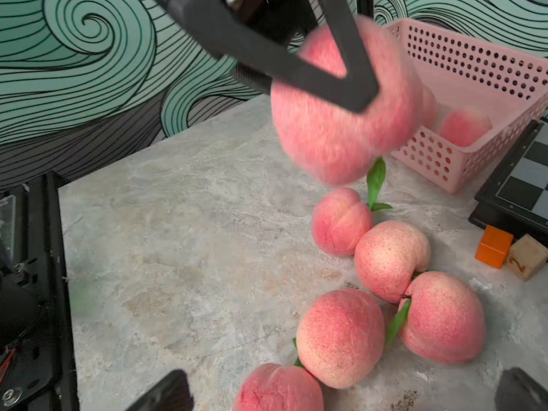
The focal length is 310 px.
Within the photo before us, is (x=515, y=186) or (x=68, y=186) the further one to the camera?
(x=68, y=186)

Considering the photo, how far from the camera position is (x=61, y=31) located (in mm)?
572

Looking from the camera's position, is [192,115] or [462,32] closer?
[462,32]

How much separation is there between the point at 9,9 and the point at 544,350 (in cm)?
79.1

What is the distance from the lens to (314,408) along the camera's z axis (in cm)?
24.1

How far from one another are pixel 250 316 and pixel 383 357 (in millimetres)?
152

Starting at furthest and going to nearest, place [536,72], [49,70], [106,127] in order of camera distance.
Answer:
[106,127]
[49,70]
[536,72]

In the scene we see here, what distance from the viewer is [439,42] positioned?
0.533m

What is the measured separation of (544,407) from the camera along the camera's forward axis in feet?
0.213

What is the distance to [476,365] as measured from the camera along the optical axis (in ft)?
0.853

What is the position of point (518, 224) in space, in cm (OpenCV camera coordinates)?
(27.5, 2.0, 30.3)

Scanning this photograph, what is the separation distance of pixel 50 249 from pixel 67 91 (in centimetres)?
25.8

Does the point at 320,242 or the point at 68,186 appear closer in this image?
the point at 320,242

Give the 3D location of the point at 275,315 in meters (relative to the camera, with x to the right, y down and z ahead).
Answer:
(0.005, 0.115, 0.356)

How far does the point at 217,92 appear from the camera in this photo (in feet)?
2.334

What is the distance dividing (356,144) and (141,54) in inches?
23.50

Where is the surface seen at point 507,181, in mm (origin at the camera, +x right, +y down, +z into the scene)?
(285, -27, 334)

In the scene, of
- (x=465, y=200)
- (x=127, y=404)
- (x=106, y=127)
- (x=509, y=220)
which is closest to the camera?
(x=509, y=220)

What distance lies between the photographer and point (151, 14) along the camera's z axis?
1.971 ft

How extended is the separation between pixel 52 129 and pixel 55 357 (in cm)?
39.9

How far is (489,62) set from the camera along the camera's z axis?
469 mm

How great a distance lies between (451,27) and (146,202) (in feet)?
2.061

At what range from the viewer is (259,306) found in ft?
1.209
